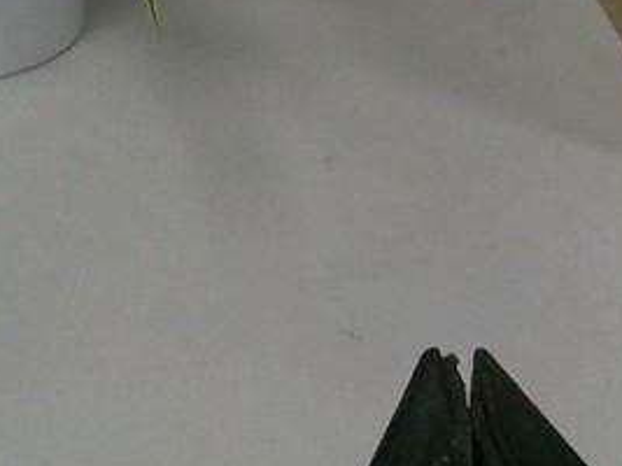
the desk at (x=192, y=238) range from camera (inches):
15.5
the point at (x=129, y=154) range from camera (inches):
17.6
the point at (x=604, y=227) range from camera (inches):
15.8
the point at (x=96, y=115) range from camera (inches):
18.8
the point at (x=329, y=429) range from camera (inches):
12.0
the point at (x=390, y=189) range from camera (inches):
16.8
